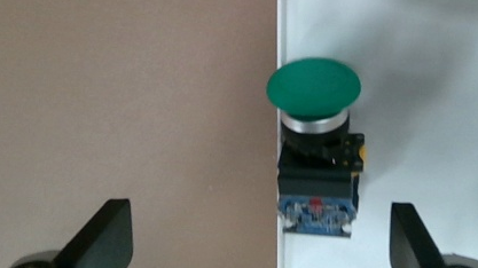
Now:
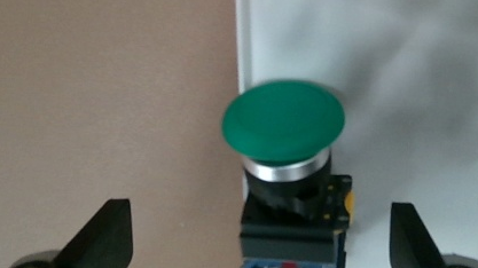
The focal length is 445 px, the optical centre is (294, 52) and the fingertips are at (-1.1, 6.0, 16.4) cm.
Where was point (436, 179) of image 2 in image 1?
[431, 136]
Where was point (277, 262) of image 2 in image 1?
[306, 199]
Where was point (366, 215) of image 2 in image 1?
[374, 168]
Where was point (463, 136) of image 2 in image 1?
[453, 103]
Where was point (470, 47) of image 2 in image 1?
[459, 33]
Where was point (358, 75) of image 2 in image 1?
[370, 53]
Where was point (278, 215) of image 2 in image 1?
[309, 160]
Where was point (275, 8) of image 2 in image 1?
[307, 1]
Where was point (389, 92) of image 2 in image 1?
[396, 66]
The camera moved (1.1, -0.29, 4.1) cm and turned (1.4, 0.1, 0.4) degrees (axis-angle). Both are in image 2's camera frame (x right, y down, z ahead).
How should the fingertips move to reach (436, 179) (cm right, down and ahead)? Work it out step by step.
Match in image 1: (431, 136)
Lens distortion: small
Without the rotation = (431, 136) rotated by (-1.4, -0.1, -0.4) degrees = (431, 146)
Shift in y = 146 - 179 = -33 px
Pixels from centre = 146 - 52 = 94 px
Depth = (focal length * move down - pixels from centre * move ahead) / shift = (445 * (-0.29) - 94 * 4.1) / (-33) = (-129.05 - 385.4) / (-33) = -514.45 / (-33) = 15.6 cm
Right of the camera = (x - centre x) * depth / focal length = (436 - 294) * 15.6 / 445 = 5.0 cm
Down from the camera = (y - centre y) * depth / focal length = (179 - 52) * 15.6 / 445 = 4.5 cm
Offset = (right, down, depth) - fingertips = (5.0, 4.5, 15.6) - (-1.1, 6.0, 16.4) = (6.1, -1.5, -0.8) cm
Would the fingertips close on that exact spot? no
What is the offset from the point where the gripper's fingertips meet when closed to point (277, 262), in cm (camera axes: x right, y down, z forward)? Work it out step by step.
Match in image 1: (306, 199)
Lens distortion: small
Without the rotation = (306, 199) rotated by (-1.4, -0.1, -0.4) degrees = (306, 211)
Shift in y = 211 - 262 = -51 px
Pixels from centre = 211 - 52 = 159 px
Depth = (focal length * move down - pixels from centre * move ahead) / shift = (445 * (-0.29) - 159 * 4.1) / (-51) = (-129.05 - 651.9) / (-51) = -780.95 / (-51) = 15.3 cm
Right of the camera = (x - centre x) * depth / focal length = (277 - 294) * 15.3 / 445 = -0.6 cm
Down from the camera = (y - centre y) * depth / focal length = (262 - 52) * 15.3 / 445 = 7.2 cm
Offset = (right, down, depth) - fingertips = (-0.6, 7.2, 15.3) - (-1.1, 6.0, 16.4) = (0.5, 1.2, -1.1) cm
Would the fingertips close on that exact spot? maybe
